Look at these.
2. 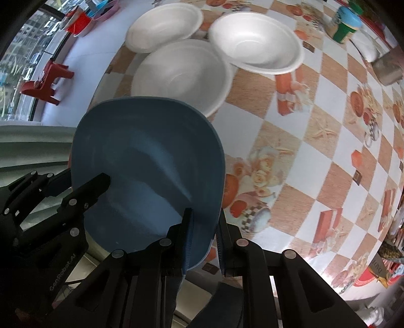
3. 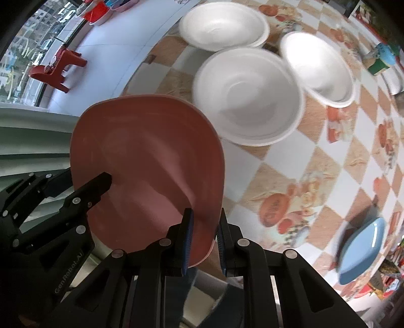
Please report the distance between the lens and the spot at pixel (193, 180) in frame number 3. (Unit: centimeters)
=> 13.0 cm.
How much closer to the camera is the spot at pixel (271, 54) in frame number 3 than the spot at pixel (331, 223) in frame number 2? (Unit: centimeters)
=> 4.6 cm.
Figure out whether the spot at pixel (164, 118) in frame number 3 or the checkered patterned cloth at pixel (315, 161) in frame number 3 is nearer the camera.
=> The spot at pixel (164, 118) in frame number 3.
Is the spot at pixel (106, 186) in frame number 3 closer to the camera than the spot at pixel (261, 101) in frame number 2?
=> Yes.
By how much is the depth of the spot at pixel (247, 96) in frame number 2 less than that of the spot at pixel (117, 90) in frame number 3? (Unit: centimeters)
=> 64.7 cm.
